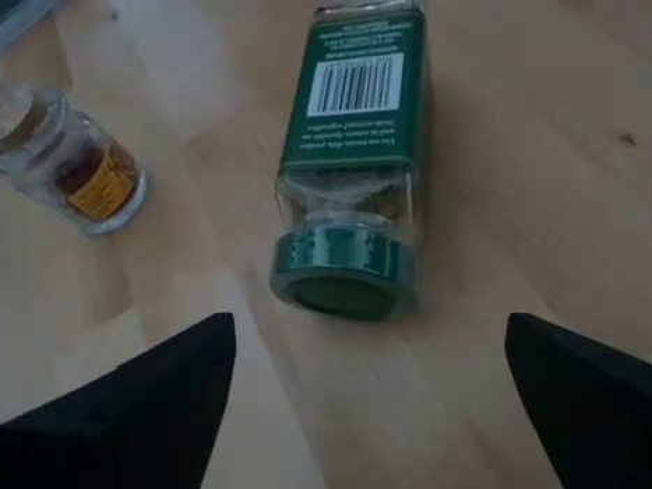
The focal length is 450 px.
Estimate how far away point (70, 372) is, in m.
0.179
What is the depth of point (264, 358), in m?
0.158
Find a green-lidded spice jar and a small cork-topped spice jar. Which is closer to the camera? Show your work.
Green-lidded spice jar: pixel (353, 161), depth ~ 12.5 cm
Small cork-topped spice jar: pixel (64, 161), depth ~ 17.2 cm
Compare the depths: 12.5 < 17.2
Answer: green-lidded spice jar
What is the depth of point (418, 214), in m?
0.137
